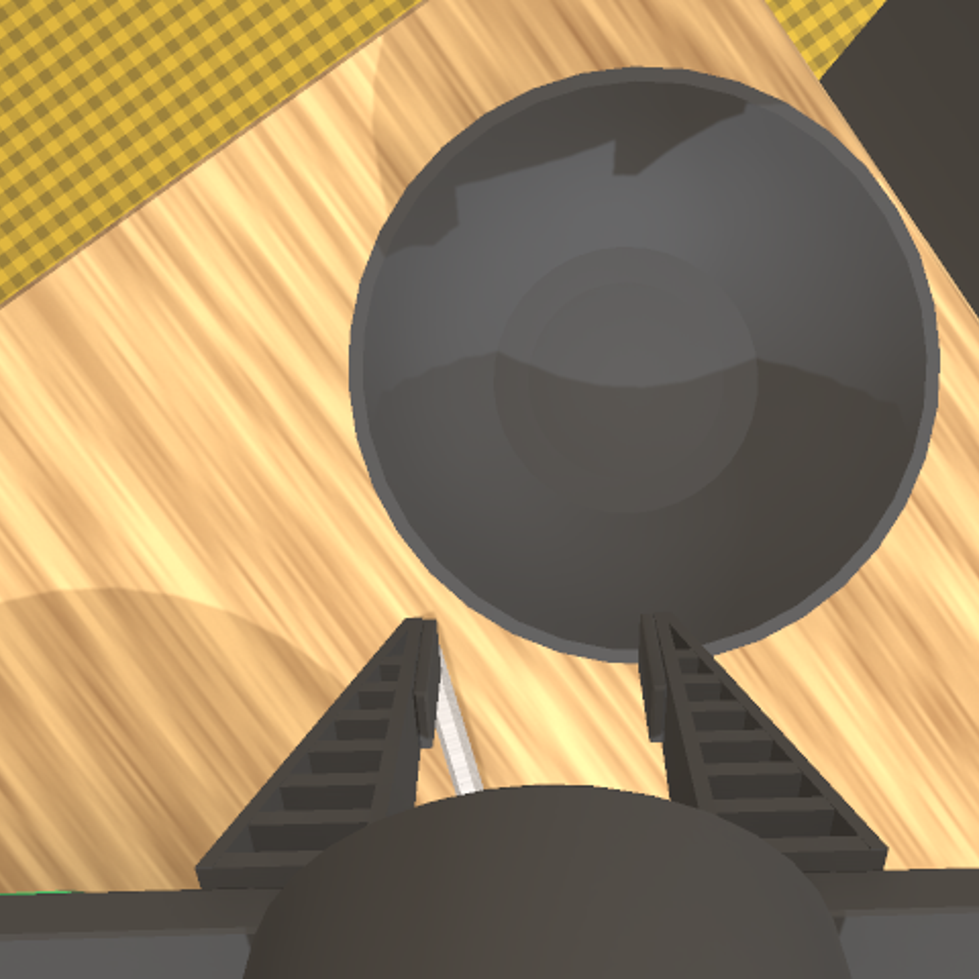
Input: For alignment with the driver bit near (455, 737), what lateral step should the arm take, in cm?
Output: 2 cm to the left.
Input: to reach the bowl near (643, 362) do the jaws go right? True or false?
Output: True.
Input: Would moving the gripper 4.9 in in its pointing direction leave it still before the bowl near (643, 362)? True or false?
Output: False.
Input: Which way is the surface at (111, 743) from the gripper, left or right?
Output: Left.
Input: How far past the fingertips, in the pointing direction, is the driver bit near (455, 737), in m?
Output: 0.05 m.
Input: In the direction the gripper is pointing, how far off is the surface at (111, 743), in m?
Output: 0.06 m.
